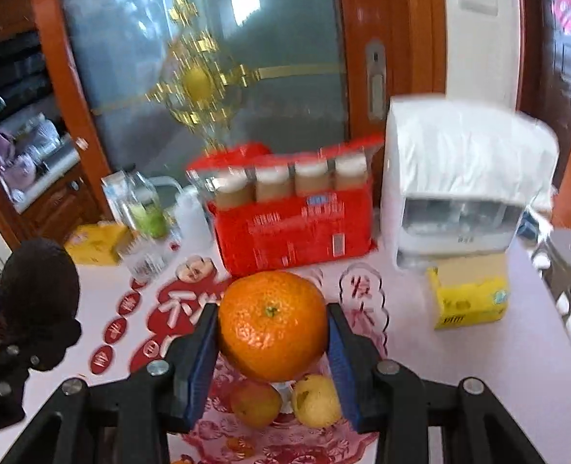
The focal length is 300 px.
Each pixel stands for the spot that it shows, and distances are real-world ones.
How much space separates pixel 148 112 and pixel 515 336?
849 millimetres

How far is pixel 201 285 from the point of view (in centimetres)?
54.2

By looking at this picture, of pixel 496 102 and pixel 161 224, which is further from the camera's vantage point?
pixel 161 224

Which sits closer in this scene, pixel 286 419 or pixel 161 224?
pixel 286 419

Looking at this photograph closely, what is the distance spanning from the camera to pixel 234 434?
0.998 feet

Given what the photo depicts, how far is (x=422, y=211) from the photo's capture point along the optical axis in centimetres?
41.6

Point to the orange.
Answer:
(273, 325)

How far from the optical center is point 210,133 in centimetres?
59.5

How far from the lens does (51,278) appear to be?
12.1 centimetres

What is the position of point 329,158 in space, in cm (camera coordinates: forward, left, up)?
(47.0, -7.2, 11.9)

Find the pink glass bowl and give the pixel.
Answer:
(319, 453)

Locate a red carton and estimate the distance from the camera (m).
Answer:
[295, 229], 0.497 m

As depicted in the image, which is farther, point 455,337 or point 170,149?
point 170,149

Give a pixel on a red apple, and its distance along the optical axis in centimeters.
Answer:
(255, 403), 30.8 centimeters

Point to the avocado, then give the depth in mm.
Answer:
(40,283), 117 mm

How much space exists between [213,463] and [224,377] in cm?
15.1

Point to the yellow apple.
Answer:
[315,402]

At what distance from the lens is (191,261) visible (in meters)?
0.598

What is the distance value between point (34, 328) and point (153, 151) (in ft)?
1.998

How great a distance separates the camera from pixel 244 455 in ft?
0.884

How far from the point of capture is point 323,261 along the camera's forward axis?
544mm

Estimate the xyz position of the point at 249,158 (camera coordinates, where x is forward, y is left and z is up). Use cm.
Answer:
(46.7, 5.8, 11.9)

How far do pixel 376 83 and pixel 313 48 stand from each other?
0.134 m
